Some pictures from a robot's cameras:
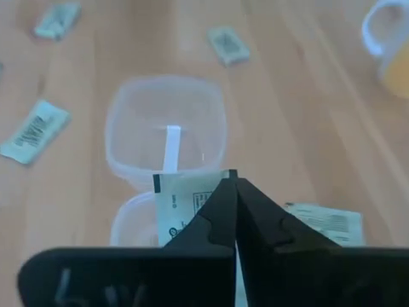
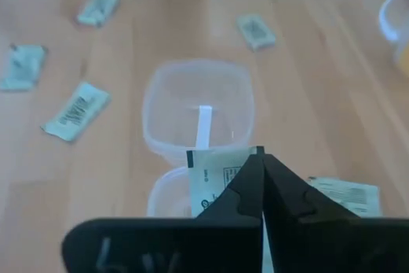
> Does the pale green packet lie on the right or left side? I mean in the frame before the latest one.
left
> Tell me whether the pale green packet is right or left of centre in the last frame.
left
